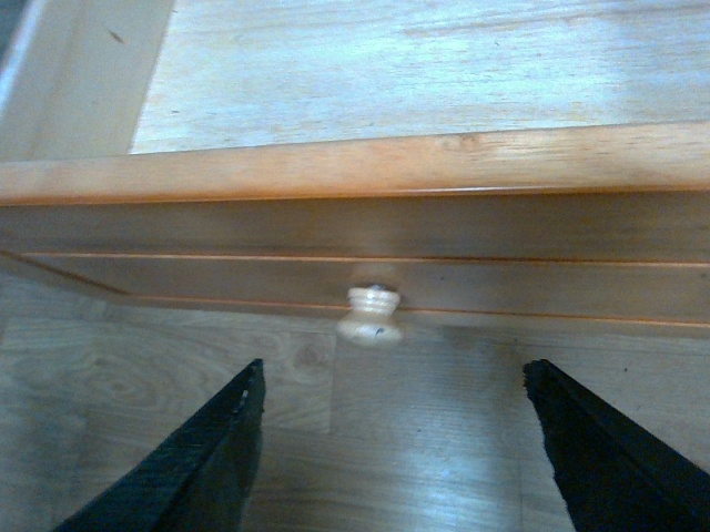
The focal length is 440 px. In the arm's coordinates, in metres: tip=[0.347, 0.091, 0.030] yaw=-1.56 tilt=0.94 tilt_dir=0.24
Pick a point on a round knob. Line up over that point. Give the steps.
Round knob: pixel (368, 326)
Going straight down, the gripper lands at: (472, 429)
Gap right in the picture: about -0.016 m
Gap up in the picture: about 0.021 m
Picture right, in the arm's axes = (cos(yaw), sin(yaw)) = (cos(-1.56), sin(-1.56)) = (0.011, -1.000)
Picture up, in the arm's axes = (-sin(yaw), cos(yaw)) = (1.000, 0.011)
Move = gap right * picture right + gap up * picture up = -0.016 * (0.011, -1.000) + 0.021 * (1.000, 0.011) = (0.021, 0.016) m
New position = tip + move = (0.347, 0.091) + (0.021, 0.016) = (0.368, 0.107) m
Distance to move = sqrt(0.021^2 + 0.016^2) = 0.026 m
Lined up before moving (within 0.02 m)? 0.026 >= 0.02, so no
